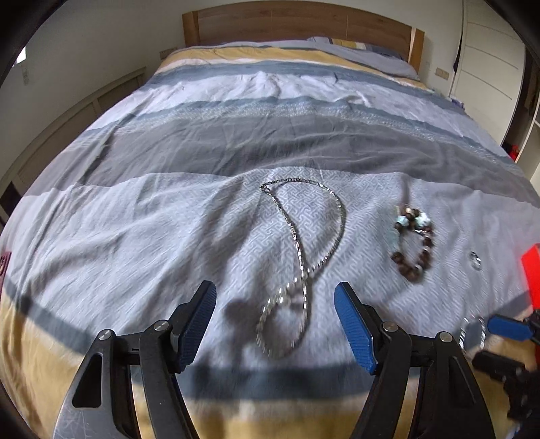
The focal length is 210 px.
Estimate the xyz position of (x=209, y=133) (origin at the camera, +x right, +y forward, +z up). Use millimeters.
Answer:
(-92, 264, 138)

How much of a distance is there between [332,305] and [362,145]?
22.1 cm

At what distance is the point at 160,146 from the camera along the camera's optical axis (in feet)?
0.817

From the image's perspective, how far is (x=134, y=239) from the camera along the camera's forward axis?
154 mm

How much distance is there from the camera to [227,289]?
0.133 metres

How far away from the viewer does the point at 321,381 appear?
98mm

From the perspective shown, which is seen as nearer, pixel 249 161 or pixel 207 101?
pixel 249 161

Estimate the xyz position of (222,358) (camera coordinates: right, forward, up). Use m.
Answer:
(-0.031, 0.106, -0.077)

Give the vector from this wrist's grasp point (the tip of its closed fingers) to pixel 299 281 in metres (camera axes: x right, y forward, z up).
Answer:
(0.017, 0.008, 0.000)

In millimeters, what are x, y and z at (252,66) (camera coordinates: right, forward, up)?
(-89, 661, 675)

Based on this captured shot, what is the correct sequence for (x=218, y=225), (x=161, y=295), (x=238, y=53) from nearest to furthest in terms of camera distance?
1. (x=161, y=295)
2. (x=218, y=225)
3. (x=238, y=53)

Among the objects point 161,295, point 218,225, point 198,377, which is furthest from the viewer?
point 218,225

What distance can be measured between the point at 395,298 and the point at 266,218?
119 mm

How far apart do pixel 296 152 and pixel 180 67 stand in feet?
3.414

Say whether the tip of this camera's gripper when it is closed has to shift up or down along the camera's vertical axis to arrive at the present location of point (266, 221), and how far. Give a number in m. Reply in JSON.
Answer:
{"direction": "up", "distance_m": 0.042}

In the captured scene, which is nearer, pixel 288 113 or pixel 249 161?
pixel 249 161

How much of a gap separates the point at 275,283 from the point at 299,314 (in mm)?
26

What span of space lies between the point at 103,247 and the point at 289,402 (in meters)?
0.198

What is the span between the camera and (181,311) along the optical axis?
0.083 m

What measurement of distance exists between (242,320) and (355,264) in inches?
3.52

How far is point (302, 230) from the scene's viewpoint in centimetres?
16.3

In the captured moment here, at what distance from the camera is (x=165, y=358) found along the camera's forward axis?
0.182ft

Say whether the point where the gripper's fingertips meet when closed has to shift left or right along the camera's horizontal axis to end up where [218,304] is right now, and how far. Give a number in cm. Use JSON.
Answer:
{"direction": "left", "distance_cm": 3.6}

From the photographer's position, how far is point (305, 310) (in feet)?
0.413

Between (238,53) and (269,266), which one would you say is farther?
(238,53)

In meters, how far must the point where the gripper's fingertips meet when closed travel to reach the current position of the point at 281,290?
0.008

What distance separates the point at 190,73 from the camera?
0.671m
